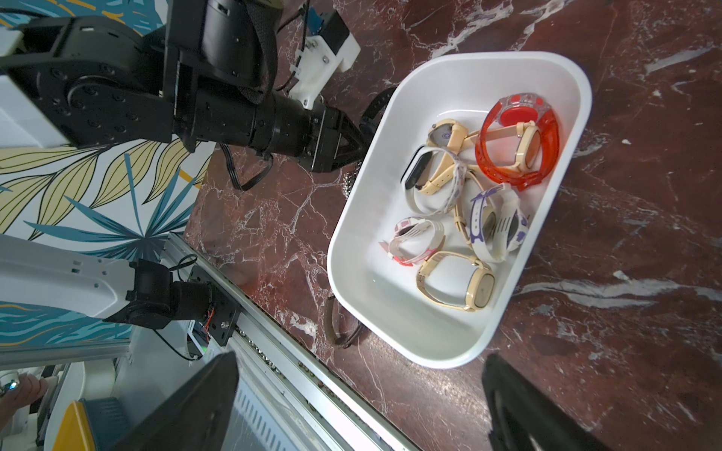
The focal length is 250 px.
Q1. Judging by the image, how wide do you think the white storage box is? Report lengths in cm. Roughly is fine.
A1. 16 cm

Q2. How far from the brown strap @ (339, 342) is the white storage box @ (455, 88)? Report lengths in cm. Roughly is fine.
A2. 29 cm

Q3. Could you tell me how long the white storage box is in the real world? Report lengths in cm. Roughly is fine.
A3. 24 cm

Q4. Is it the white storage box or the brown strap that's farther from the camera?
A4. the brown strap

